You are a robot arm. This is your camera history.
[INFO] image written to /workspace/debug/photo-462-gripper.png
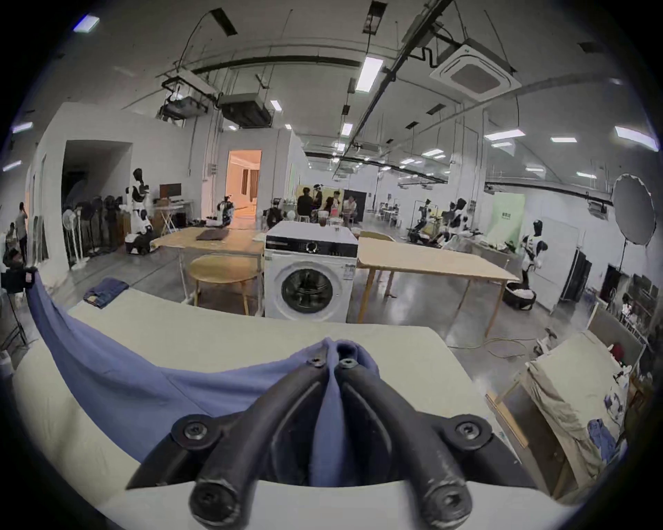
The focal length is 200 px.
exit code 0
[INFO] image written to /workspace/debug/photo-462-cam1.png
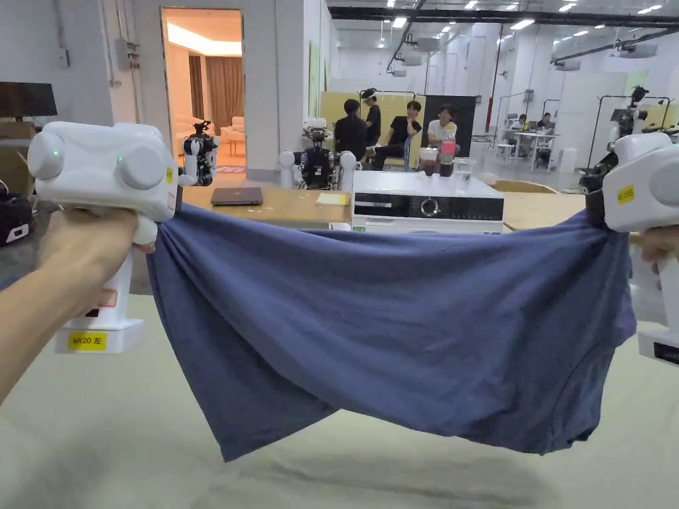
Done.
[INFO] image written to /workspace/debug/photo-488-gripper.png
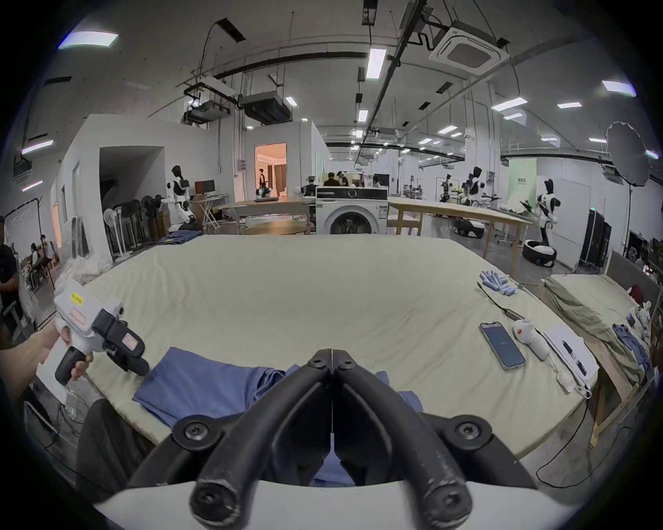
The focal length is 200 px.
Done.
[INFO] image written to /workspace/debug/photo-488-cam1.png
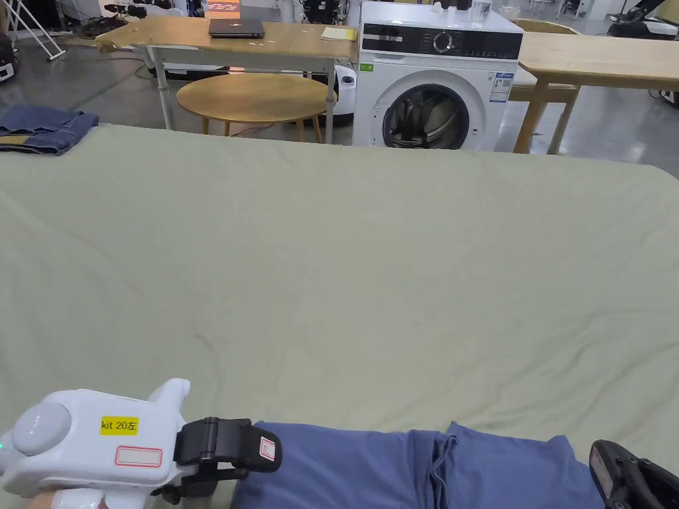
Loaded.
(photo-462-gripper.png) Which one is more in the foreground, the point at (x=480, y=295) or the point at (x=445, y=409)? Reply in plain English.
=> Between the point at (x=480, y=295) and the point at (x=445, y=409), the one that comes first in depth is the point at (x=445, y=409).
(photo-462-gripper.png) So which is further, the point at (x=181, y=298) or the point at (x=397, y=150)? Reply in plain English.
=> Of the pair the point at (x=181, y=298) and the point at (x=397, y=150), the one farther out is the point at (x=397, y=150).
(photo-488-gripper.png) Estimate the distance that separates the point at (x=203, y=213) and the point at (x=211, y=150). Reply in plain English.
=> A straight line from the point at (x=203, y=213) to the point at (x=211, y=150) would be 2.58 m long.
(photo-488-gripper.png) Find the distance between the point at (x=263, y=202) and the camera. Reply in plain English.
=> The point at (x=263, y=202) lies at roughly 1.60 m from the camera.
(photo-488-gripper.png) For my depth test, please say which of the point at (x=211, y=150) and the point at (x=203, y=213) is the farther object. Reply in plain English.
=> Between the point at (x=211, y=150) and the point at (x=203, y=213), the more distant from the lens is the point at (x=211, y=150).
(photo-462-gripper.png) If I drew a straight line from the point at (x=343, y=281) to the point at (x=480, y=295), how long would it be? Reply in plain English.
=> The 3D distance between the point at (x=343, y=281) and the point at (x=480, y=295) comes to 2.81 m.
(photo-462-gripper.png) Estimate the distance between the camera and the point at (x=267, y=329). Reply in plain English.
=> The photo places the point at (x=267, y=329) at a depth of 0.76 m.
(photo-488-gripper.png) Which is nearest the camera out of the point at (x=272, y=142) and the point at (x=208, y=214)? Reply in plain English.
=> Of the two, the point at (x=272, y=142) and the point at (x=208, y=214), the one nearest the camera is the point at (x=208, y=214).
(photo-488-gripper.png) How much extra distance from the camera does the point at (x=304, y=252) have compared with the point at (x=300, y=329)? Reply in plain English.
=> The point at (x=304, y=252) is farther from the camera than the point at (x=300, y=329) by 0.45 m.
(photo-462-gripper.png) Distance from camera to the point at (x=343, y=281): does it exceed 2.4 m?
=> no
